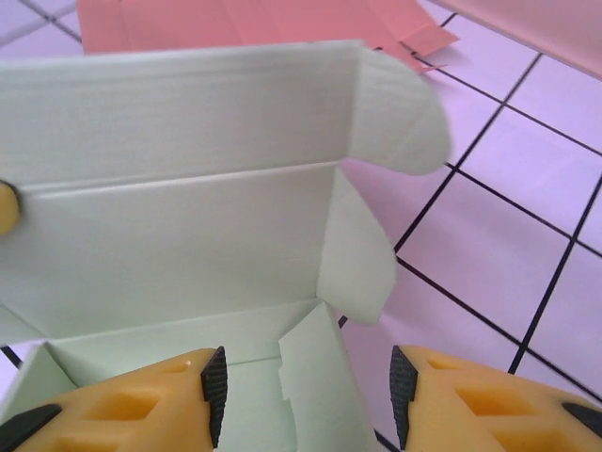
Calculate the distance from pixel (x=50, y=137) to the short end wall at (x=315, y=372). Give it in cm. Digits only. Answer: 14.4
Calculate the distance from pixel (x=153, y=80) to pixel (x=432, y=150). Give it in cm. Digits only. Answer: 8.0
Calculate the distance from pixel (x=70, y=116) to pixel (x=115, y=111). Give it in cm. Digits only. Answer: 1.2
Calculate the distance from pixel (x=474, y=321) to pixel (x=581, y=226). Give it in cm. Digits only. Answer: 12.6
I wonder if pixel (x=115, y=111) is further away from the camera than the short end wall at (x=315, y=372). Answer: no
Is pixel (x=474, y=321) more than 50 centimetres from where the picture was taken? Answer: no
